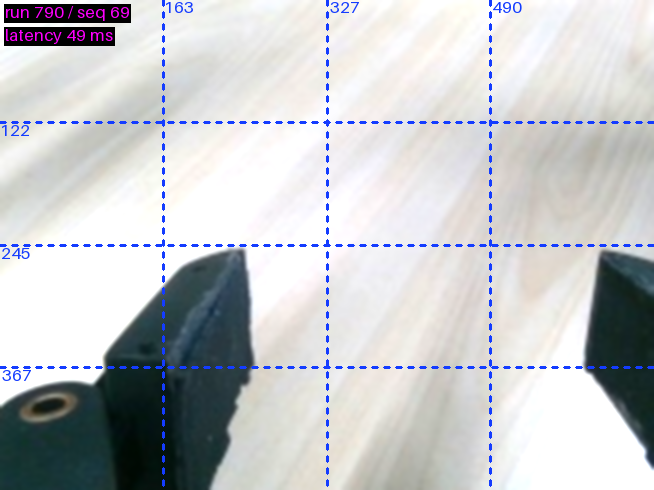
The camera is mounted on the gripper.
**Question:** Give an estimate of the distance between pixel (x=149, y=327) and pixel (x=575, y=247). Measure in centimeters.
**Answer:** 15.9

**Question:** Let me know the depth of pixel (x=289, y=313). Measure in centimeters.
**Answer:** 17.4

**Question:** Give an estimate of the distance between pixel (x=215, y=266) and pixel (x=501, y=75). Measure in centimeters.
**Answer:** 20.5

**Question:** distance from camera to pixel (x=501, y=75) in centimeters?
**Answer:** 25.4

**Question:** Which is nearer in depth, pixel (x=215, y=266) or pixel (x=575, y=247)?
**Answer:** pixel (x=215, y=266)

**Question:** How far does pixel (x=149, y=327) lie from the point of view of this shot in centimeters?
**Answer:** 7.6

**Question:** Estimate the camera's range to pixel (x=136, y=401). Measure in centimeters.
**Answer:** 7.0

